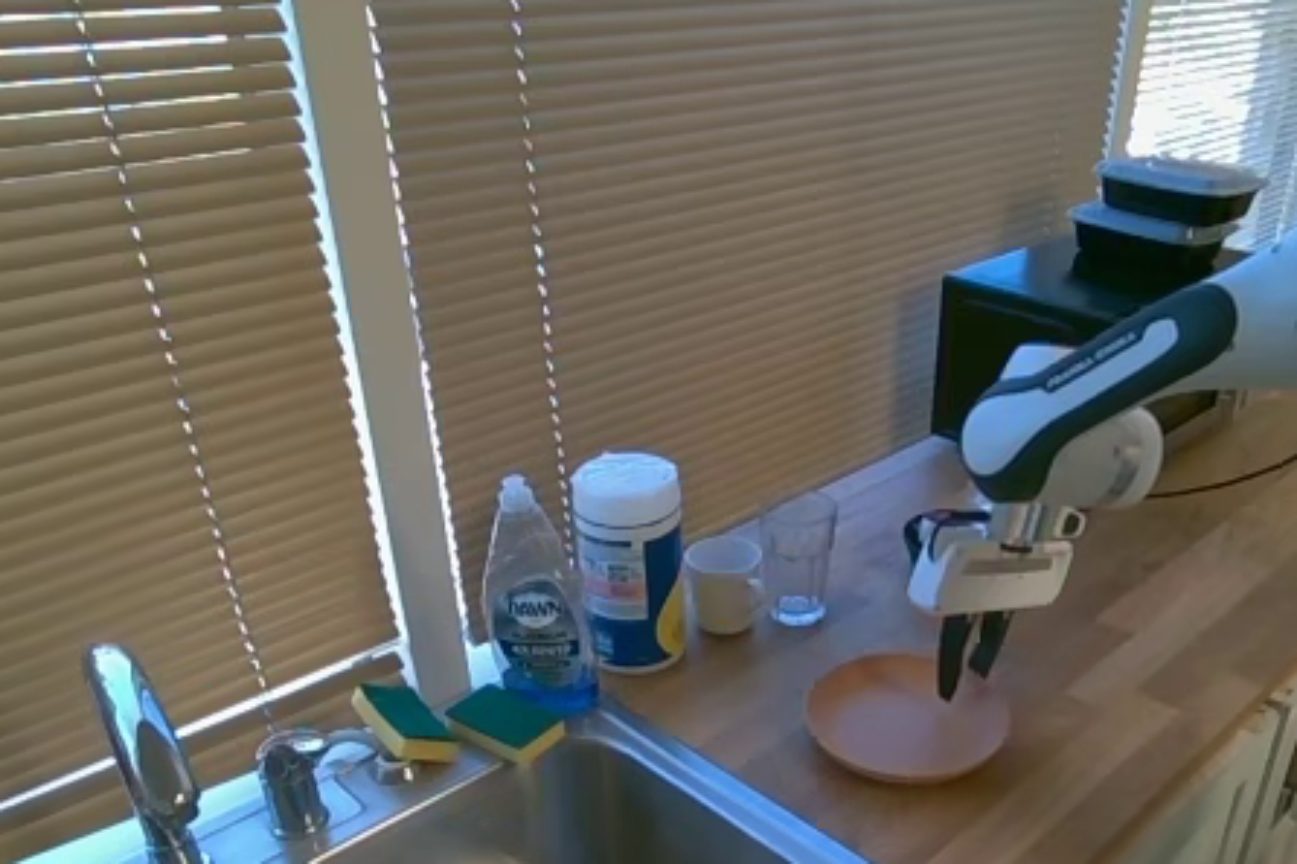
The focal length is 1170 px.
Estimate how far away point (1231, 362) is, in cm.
80.2
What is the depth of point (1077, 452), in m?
0.931
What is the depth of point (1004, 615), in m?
1.141
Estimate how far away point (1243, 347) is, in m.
0.794
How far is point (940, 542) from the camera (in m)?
1.047
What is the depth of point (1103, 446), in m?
0.943
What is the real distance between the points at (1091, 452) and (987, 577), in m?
0.186
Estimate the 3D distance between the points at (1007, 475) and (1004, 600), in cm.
22.1
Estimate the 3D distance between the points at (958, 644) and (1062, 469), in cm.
23.7
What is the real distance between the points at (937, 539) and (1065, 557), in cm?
18.0
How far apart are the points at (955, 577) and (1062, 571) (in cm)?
16.3
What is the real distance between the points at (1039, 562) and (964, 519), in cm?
12.7
